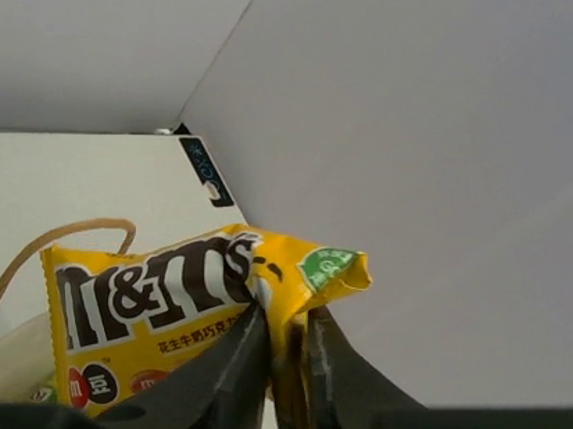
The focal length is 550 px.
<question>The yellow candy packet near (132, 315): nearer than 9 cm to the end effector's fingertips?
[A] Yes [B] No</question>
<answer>[A]</answer>
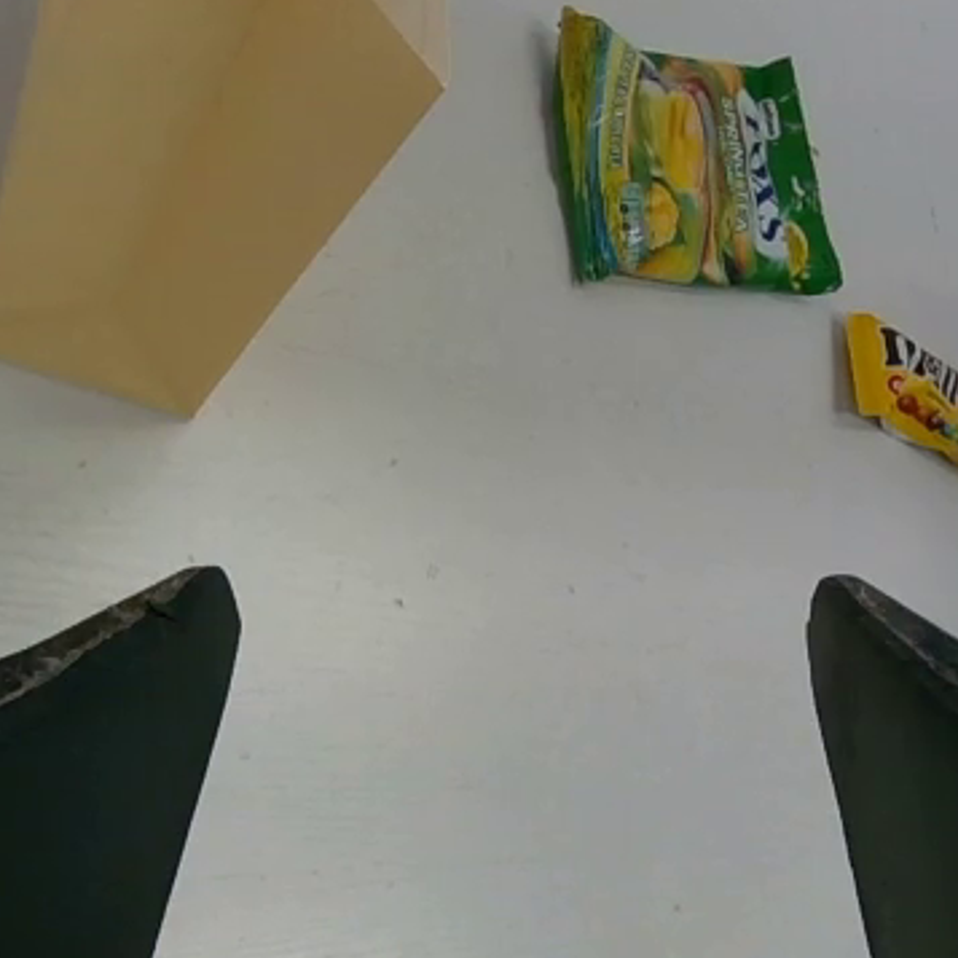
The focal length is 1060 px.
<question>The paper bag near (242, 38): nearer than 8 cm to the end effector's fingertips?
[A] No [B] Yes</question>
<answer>[A]</answer>
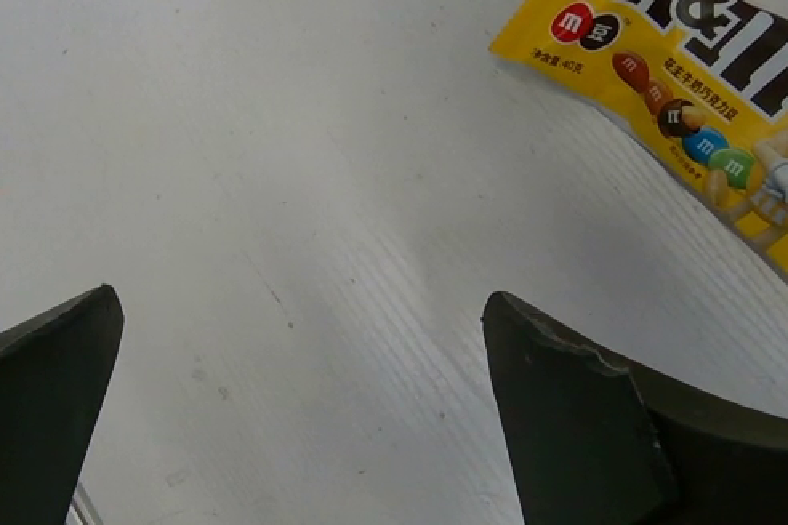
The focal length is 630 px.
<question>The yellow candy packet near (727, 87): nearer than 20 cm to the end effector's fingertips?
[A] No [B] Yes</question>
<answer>[B]</answer>
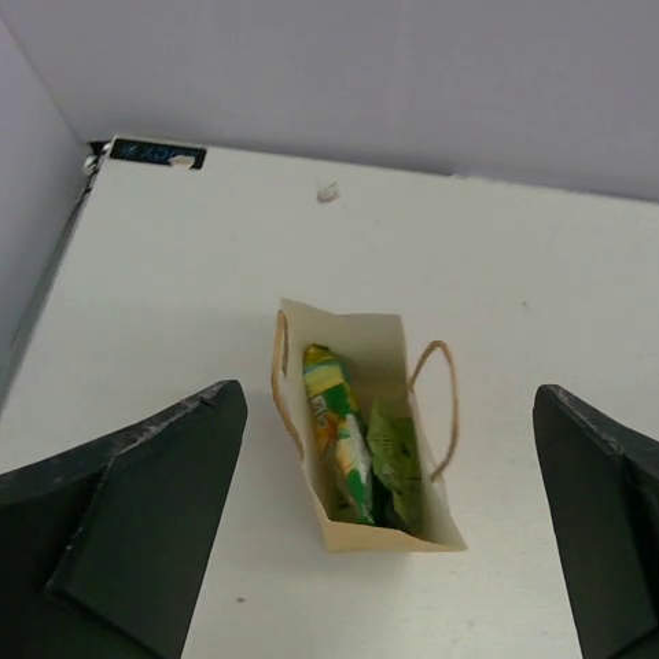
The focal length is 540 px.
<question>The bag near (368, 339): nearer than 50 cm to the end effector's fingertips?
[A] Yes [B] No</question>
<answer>[A]</answer>
